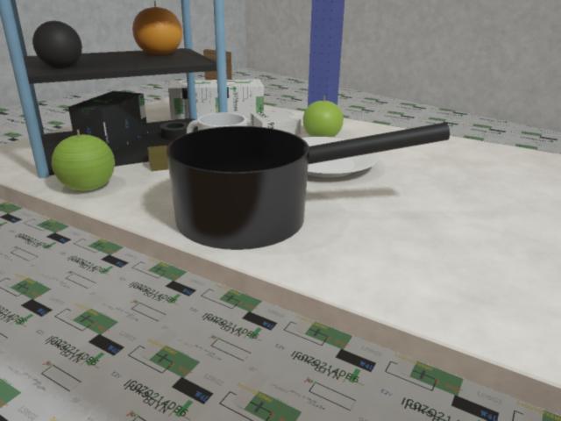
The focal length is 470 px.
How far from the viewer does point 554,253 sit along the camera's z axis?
0.541 metres

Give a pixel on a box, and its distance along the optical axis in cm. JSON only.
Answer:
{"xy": [207, 99], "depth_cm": 99.4}

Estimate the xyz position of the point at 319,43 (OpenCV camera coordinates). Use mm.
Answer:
(172, -738, 2090)

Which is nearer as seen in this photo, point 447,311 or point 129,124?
point 447,311

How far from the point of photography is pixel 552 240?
567 mm

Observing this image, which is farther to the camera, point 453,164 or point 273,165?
point 453,164

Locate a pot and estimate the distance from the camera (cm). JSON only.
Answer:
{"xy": [262, 194], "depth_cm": 51.1}

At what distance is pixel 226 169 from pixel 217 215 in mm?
158

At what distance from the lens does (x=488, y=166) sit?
2.576 ft

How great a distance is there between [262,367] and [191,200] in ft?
2.857

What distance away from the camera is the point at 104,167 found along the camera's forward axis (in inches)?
25.65

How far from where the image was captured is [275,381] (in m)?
1.237

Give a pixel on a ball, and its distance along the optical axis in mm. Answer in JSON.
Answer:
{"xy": [57, 44], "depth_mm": 672}

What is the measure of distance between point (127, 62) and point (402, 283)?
563mm

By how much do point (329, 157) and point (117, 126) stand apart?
406 millimetres

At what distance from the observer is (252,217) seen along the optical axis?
52.1cm

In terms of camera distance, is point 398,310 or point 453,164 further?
point 453,164

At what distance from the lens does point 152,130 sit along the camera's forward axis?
0.902 m

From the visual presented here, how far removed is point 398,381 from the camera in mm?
1243

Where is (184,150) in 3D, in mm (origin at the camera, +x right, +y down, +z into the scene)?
(-124, -77, 609)
